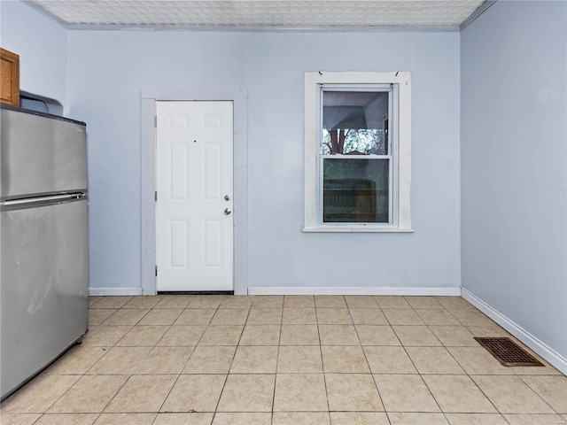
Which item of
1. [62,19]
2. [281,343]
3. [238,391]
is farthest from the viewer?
[62,19]

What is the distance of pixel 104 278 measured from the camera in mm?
3777

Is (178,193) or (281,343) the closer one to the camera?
(281,343)

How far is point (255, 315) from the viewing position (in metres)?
3.19

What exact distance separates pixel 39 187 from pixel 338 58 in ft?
9.71

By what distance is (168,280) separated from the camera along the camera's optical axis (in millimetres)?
3775

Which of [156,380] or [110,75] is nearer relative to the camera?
[156,380]

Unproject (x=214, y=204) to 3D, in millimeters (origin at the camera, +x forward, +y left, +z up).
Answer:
(3740, 738, 90)

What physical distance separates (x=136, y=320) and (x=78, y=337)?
0.61m

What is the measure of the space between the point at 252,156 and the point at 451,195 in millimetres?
2160

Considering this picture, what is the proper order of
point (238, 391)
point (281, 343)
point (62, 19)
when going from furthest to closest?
point (62, 19)
point (281, 343)
point (238, 391)

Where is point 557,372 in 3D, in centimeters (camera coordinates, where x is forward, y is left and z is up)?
(223, -175, -102)

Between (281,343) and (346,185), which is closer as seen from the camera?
(281,343)

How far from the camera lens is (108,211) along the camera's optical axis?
3744 millimetres

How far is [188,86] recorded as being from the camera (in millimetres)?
3662

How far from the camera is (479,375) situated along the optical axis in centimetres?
218

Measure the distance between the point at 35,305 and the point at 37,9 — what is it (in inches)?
111

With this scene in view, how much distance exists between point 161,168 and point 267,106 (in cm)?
132

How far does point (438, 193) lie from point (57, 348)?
361 cm

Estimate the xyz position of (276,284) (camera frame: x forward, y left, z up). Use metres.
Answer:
(3.76, 0.07, -0.78)

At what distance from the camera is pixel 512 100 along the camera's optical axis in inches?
109

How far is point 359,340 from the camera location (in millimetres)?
2674

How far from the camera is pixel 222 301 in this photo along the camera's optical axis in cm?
357
